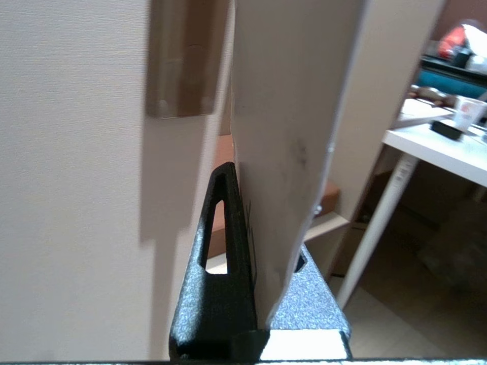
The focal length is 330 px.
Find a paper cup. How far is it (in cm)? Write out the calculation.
Pixel: (470, 107)
Opposite edges: (464, 131), (474, 98)
Size in pixels = √((474 - 464)² + (131 - 98)²) = 34 px
Physical size ≈ 9.5 cm
Depth = focal length · physical size / size in pixels = 330 · 9.5 / 34 = 92.2 cm
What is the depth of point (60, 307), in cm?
37.2
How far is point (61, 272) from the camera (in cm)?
35.1
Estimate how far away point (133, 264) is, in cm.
41.3
